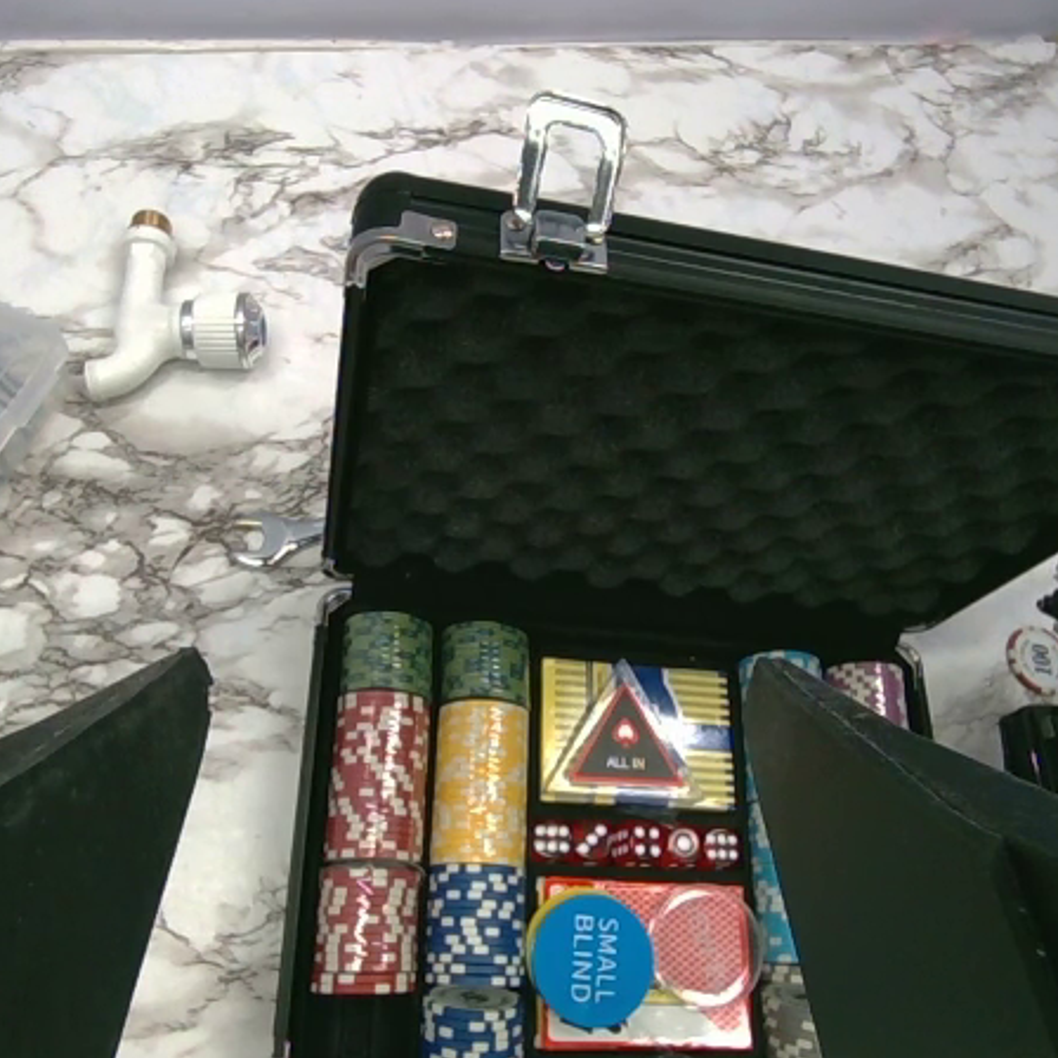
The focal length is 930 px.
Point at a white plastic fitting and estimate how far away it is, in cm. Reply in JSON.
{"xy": [216, 329], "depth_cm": 45.1}
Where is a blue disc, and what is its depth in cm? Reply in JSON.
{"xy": [593, 955], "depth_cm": 36.8}
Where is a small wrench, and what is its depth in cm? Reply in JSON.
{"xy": [284, 537], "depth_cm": 44.9}
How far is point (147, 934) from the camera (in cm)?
12.7
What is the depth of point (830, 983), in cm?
11.3
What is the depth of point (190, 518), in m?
0.445
